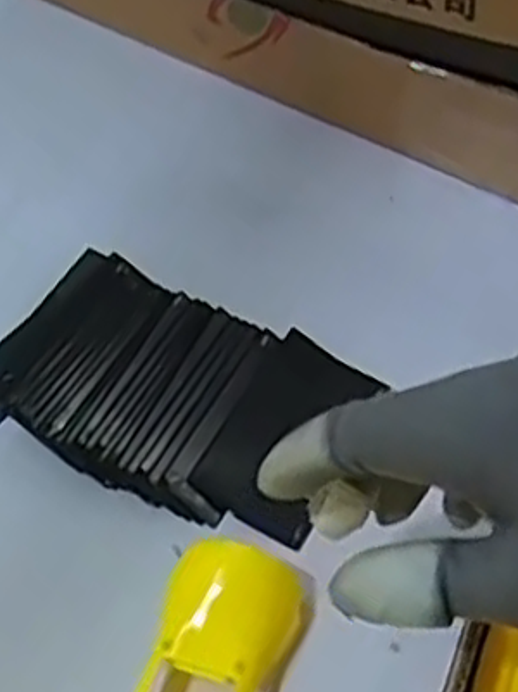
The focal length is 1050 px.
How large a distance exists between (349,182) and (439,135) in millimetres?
58

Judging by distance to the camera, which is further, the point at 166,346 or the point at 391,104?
the point at 391,104

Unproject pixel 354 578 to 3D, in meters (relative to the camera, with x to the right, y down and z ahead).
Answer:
(0.028, 0.068, 0.314)

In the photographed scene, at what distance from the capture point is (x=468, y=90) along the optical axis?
0.52m

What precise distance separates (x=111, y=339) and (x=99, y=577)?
0.11 m

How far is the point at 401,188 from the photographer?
1.883 ft

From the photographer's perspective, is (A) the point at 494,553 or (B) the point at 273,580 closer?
(A) the point at 494,553

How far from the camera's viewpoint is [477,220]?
1.838 feet

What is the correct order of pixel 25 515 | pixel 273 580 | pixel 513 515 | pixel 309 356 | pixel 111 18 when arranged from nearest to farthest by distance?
pixel 513 515 < pixel 273 580 < pixel 25 515 < pixel 309 356 < pixel 111 18

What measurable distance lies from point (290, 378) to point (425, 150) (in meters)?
0.17

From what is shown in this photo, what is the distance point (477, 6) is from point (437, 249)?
0.14 metres

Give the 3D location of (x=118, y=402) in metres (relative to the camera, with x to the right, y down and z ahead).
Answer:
(-0.060, 0.024, 0.458)

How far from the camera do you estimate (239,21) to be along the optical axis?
0.58m

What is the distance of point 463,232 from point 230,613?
0.26 m

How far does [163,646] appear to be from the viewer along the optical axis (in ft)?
1.27

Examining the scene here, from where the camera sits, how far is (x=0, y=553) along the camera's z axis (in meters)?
0.43

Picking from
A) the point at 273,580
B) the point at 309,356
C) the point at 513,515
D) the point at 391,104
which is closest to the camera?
the point at 513,515

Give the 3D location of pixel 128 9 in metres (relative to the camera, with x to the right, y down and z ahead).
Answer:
(-0.081, -0.208, 0.635)

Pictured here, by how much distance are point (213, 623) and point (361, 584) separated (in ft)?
0.30

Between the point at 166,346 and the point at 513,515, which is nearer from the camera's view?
the point at 513,515

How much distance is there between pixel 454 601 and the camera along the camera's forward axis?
12.00 inches

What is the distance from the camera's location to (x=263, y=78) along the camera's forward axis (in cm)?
60.3

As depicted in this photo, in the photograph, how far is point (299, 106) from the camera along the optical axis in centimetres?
60.7
